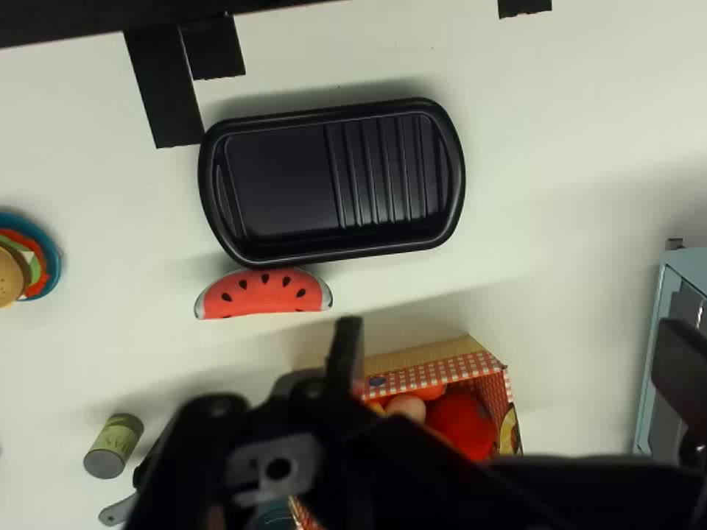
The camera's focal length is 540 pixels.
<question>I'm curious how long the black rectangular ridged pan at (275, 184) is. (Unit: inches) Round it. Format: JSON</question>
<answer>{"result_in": 10}</answer>
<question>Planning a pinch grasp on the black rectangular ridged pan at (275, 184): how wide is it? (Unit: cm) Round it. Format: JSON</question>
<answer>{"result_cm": 15}</answer>
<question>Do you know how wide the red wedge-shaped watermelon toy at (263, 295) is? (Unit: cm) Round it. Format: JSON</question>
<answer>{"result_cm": 4}</answer>
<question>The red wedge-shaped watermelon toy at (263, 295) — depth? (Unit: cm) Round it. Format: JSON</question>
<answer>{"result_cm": 54}</answer>
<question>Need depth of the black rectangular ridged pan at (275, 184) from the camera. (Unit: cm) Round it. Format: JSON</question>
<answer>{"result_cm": 55}</answer>
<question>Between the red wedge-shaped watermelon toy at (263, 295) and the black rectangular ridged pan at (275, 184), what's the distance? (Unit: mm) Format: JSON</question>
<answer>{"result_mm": 114}</answer>
